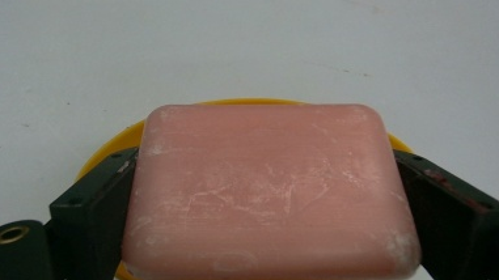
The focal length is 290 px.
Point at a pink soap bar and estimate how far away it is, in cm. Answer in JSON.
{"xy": [269, 203], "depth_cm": 6.5}
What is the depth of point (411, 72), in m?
0.197
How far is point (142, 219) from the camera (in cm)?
6.4
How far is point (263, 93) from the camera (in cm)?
18.5
